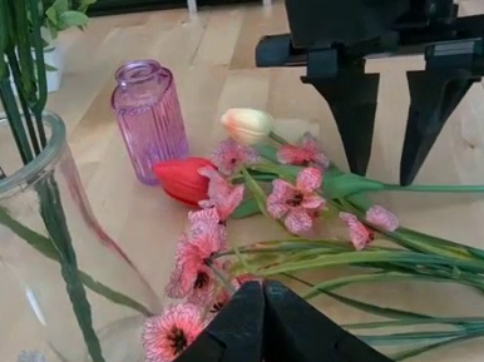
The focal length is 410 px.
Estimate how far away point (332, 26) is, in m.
0.205
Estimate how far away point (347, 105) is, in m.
0.273
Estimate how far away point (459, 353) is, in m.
0.204
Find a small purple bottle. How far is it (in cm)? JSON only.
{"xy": [146, 104], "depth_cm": 28.7}
